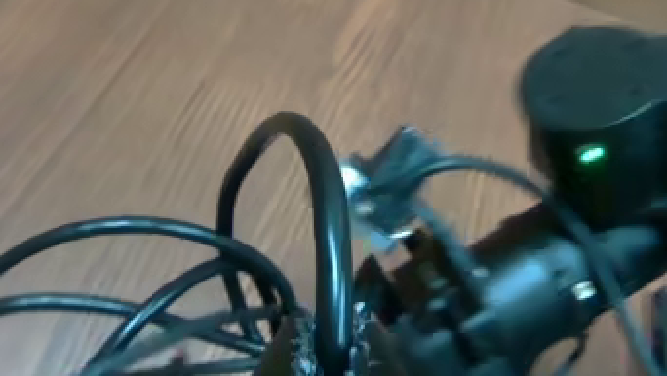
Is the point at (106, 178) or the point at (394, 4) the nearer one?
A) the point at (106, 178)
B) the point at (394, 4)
A)
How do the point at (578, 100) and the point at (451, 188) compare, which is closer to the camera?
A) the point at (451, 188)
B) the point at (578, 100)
B)
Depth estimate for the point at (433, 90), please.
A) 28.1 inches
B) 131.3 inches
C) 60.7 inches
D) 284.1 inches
A)
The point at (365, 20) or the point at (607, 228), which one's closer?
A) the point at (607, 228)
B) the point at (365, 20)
A)
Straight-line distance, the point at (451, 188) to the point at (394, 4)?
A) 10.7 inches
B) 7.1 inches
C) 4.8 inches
A)
